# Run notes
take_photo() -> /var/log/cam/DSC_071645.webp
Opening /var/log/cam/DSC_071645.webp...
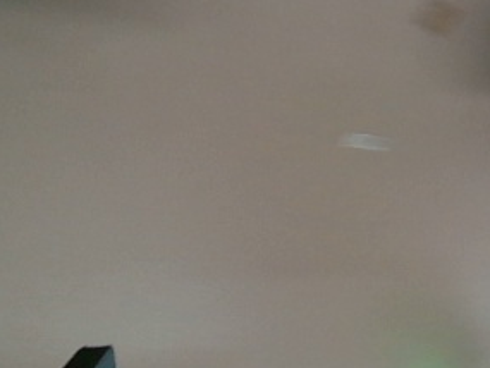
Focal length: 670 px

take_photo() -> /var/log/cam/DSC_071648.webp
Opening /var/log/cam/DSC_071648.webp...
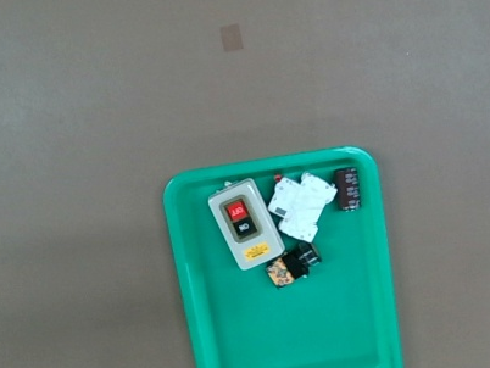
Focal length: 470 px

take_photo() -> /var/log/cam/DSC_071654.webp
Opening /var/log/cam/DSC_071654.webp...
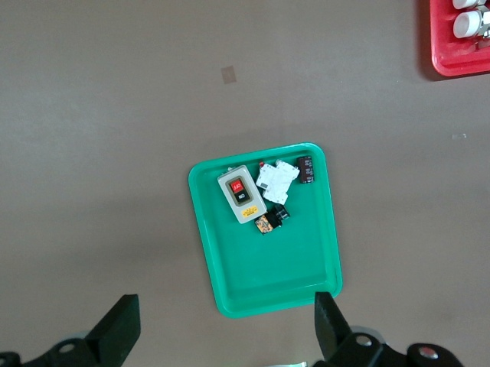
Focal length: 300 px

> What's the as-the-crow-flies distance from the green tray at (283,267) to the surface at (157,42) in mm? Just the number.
507
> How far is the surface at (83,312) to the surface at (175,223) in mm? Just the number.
289
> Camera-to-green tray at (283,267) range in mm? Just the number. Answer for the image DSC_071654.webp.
627
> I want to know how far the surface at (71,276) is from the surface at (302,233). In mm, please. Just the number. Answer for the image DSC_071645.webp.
176
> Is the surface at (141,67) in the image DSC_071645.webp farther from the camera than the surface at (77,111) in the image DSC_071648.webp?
No.
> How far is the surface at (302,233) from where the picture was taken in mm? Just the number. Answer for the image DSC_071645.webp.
557
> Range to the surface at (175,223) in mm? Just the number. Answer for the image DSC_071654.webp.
604
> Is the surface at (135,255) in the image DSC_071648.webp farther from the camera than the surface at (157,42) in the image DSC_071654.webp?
Yes.
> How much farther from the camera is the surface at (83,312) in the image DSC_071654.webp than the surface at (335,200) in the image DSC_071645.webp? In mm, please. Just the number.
88
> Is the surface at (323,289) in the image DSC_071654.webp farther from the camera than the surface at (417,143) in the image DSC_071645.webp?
Yes.
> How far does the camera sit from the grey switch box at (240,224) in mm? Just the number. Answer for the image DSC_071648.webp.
555
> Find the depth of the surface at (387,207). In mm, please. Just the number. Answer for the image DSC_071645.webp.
564
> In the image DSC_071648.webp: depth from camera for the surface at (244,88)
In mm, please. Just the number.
591
